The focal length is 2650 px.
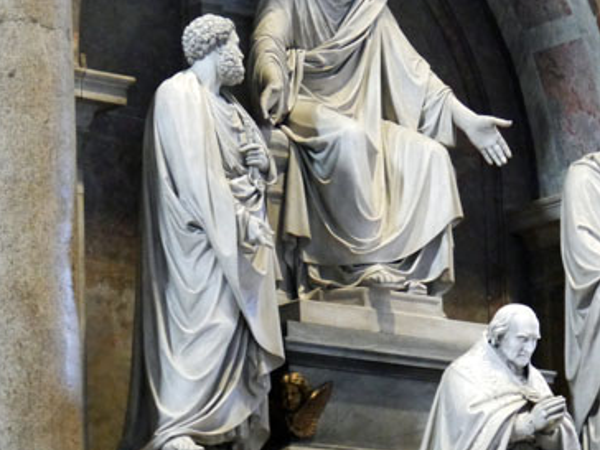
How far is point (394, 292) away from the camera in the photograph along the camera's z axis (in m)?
13.9

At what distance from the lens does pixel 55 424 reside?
454 inches

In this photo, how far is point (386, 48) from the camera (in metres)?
14.4

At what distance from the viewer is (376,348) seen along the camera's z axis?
1355 centimetres

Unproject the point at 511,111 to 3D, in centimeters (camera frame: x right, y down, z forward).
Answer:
(127, -68, 1587)

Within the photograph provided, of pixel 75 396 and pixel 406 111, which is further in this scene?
pixel 406 111

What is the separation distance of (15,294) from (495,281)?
463 centimetres

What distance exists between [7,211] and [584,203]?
3.91m

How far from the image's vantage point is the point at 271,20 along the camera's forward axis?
1411cm

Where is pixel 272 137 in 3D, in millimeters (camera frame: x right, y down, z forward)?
(-142, -455, 13811)

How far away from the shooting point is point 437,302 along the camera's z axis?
45.9 ft

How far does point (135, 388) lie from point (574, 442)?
2134 mm

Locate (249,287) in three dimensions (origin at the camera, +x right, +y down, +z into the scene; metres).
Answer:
(-0.24, 0.30, 12.55)

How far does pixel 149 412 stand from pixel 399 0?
4.05 meters

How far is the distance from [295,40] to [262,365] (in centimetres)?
239

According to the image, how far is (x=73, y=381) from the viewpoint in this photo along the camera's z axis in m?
11.7

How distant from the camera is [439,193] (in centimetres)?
1403

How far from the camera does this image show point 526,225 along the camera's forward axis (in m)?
15.5

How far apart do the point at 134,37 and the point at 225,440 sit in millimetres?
2875

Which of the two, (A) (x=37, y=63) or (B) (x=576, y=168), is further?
(B) (x=576, y=168)

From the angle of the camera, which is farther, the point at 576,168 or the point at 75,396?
the point at 576,168
